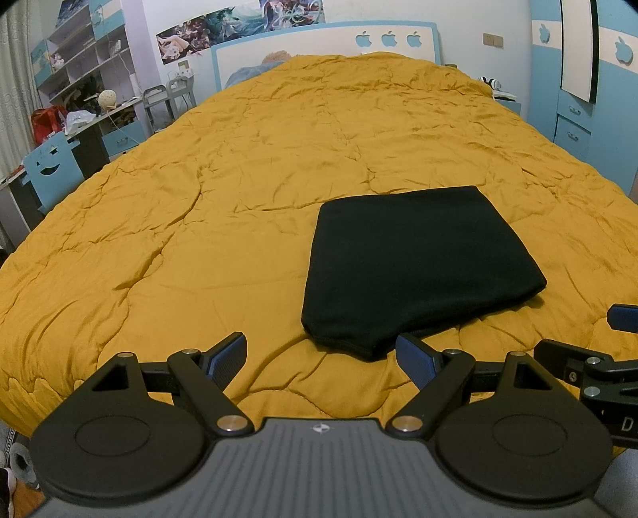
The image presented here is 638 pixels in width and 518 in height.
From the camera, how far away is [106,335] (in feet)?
0.763

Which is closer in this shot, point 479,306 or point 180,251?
point 479,306

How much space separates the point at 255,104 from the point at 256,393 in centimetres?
123.1

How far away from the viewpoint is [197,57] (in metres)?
1.565

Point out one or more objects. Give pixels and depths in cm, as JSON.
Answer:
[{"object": "mustard quilt", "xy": [239, 199], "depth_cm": 49.7}, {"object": "headboard", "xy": [319, 43], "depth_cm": 150.5}]

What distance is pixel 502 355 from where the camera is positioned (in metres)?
0.190

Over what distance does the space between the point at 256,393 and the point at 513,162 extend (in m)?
0.617

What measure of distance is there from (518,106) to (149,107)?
90.99 inches

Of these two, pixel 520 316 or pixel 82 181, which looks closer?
pixel 520 316

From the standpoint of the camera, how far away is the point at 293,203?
1.512 feet

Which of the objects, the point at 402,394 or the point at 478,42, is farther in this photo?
the point at 478,42

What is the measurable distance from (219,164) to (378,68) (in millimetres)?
1085

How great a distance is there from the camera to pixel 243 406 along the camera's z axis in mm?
192

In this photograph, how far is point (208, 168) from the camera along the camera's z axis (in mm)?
641

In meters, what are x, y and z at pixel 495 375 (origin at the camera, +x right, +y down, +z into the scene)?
(0.062, 0.039, 0.086)

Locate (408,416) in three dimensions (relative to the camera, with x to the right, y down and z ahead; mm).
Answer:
(21, 36, 61)

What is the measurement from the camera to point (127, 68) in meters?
1.380

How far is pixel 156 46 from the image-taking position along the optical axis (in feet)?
4.807
